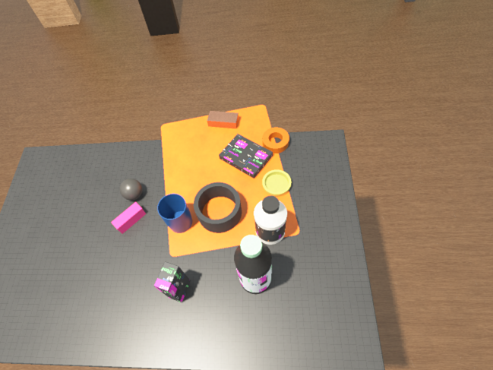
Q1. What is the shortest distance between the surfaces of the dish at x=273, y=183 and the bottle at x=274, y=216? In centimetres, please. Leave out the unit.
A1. 5

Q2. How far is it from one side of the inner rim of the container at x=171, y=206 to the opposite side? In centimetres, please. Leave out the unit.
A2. 5

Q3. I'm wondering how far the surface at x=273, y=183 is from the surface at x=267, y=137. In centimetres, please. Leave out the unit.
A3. 12

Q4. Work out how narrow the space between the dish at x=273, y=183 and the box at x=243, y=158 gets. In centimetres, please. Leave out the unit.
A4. 2

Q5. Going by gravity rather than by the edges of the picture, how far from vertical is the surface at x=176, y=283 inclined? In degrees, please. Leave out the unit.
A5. 0

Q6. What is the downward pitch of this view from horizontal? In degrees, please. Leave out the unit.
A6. 59

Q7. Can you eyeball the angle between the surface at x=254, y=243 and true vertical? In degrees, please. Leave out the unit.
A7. 90

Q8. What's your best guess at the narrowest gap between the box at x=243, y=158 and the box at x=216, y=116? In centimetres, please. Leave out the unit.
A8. 3

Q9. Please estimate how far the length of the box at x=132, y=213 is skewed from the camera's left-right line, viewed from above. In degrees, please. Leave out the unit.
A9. 45

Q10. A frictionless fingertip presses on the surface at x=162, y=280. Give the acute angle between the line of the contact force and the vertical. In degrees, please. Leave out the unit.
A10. 0

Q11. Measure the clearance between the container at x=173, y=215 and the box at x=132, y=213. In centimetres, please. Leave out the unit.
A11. 6

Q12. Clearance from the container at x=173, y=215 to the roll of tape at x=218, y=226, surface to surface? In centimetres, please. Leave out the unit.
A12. 1

